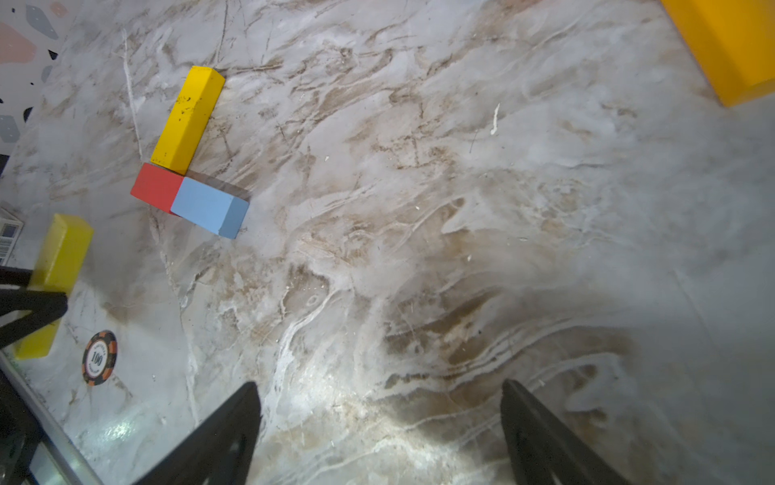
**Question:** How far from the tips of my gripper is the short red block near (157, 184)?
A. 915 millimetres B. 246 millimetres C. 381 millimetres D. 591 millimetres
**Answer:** B

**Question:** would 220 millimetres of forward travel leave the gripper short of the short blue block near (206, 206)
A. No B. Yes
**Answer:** A

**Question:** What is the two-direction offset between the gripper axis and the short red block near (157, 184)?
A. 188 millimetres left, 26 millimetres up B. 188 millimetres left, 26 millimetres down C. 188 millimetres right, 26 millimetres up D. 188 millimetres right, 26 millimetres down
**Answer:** A

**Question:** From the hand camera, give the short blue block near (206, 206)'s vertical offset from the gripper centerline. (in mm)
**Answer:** 20 millimetres up.

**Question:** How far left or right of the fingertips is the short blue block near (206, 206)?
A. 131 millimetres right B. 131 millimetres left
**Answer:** B

